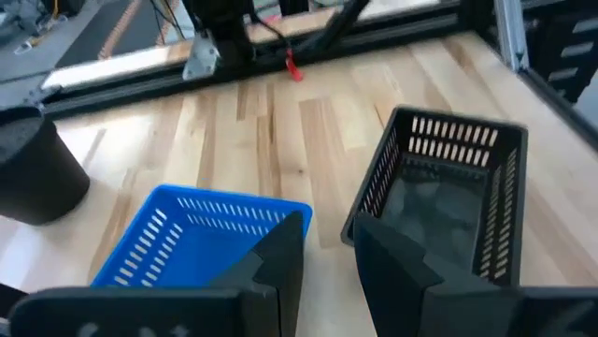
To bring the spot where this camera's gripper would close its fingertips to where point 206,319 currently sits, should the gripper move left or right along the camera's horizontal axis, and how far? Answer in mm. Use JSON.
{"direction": "left", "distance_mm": 22}

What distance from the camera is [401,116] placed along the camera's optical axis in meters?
0.299

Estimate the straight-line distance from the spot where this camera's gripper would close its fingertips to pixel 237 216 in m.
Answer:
0.182

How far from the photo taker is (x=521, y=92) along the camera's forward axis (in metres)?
0.357

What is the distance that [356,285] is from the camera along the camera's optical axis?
0.252m

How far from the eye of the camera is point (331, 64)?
46.2cm

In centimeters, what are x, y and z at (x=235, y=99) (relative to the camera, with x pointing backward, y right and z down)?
(-44.8, -9.7, -10.6)

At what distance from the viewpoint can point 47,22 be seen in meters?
3.490

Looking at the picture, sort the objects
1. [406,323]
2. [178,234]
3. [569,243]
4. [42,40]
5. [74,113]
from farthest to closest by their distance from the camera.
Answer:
[42,40], [74,113], [178,234], [569,243], [406,323]

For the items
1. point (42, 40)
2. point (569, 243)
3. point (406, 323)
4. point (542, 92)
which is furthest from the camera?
point (42, 40)

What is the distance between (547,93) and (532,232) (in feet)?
0.641

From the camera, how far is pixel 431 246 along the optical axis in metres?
0.260

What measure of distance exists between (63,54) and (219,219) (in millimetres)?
3583

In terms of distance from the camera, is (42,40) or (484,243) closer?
(484,243)

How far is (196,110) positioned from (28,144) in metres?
0.198

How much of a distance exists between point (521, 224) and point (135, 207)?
37.1 cm

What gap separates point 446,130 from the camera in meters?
0.292

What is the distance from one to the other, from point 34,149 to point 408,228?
38.1cm

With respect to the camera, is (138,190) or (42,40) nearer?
(138,190)

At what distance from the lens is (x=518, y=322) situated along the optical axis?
0.036 meters

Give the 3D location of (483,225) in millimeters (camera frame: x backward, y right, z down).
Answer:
(-261, 158, 47)

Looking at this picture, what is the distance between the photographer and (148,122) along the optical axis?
450 millimetres

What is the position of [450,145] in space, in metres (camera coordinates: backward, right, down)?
(-0.299, 0.148, -0.026)

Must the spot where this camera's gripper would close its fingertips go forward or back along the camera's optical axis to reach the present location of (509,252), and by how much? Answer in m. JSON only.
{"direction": "forward", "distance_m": 0.090}

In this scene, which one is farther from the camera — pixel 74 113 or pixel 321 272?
pixel 74 113

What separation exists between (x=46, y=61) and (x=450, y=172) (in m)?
3.755

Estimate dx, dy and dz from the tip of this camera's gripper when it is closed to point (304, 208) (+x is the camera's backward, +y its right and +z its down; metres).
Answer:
(-0.132, -0.008, 0.010)
